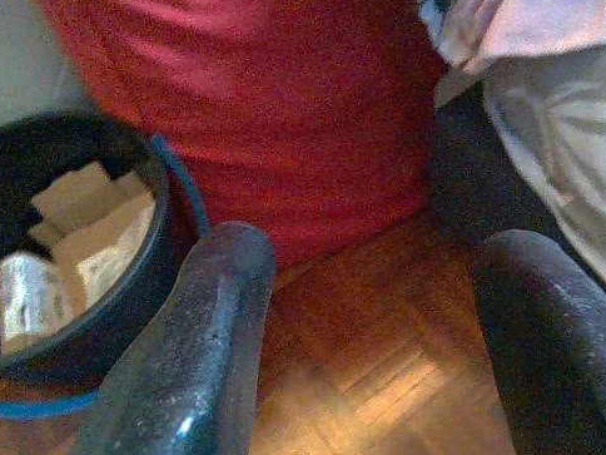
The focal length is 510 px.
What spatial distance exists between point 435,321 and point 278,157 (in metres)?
0.304

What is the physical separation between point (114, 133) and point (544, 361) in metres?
0.567

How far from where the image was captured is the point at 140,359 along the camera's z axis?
0.063 metres

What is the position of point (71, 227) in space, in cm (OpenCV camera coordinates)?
(-29.6, 0.0, 66.0)

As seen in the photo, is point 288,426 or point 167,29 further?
point 288,426

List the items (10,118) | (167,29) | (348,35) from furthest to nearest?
(10,118)
(348,35)
(167,29)

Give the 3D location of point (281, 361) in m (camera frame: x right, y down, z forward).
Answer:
(-0.030, 0.179, 0.673)

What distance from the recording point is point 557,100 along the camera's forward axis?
40.0cm

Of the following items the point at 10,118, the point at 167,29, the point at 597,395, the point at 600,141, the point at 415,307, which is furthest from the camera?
the point at 415,307

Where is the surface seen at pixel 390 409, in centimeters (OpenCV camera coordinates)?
(10.7, 22.5, 61.6)

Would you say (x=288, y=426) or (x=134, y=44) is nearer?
(x=134, y=44)

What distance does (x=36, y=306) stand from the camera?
0.610m

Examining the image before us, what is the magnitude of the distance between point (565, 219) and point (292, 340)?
384 millimetres

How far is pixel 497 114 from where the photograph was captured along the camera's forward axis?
48.9 centimetres

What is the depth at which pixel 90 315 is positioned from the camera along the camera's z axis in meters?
0.437

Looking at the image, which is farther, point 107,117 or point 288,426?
point 288,426

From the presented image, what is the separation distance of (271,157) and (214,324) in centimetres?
51.8

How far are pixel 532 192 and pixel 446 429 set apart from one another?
304mm

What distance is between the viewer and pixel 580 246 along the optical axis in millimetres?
449

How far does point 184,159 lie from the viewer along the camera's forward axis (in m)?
0.555

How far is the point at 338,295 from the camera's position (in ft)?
2.336

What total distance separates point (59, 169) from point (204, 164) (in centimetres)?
20.3

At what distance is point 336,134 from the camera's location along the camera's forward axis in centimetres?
59.1
